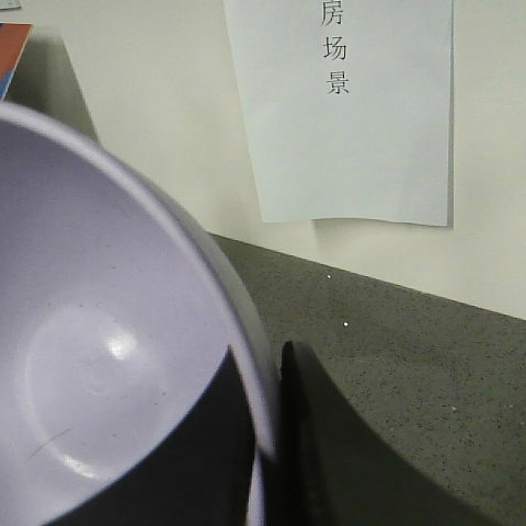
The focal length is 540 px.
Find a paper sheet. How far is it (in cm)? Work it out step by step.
Position in the image: (344, 79)
Opposite edges: (243, 112), (449, 112)
Size in the image = 449 - 243 = 206 px
Physical size: about 20.7 cm
Depth = focal length * physical size / size in the image = 540 * 20.7 / 206 = 54.3 cm
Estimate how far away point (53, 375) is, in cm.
16.0
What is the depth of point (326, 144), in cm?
57.4
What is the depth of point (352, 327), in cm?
64.0
